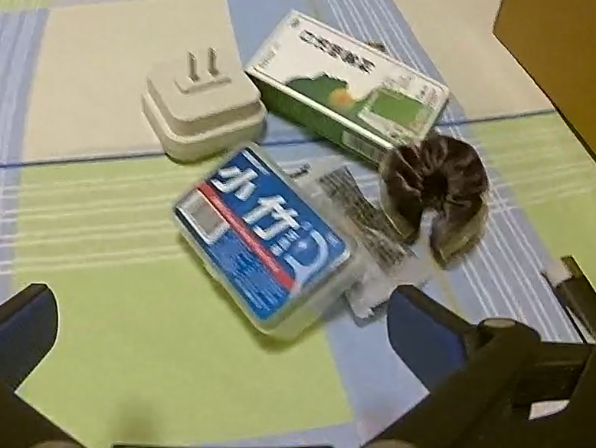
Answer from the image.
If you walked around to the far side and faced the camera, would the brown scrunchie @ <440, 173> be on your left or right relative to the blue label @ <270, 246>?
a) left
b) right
a) left
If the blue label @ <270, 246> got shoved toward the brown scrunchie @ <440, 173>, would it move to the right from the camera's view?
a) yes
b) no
a) yes
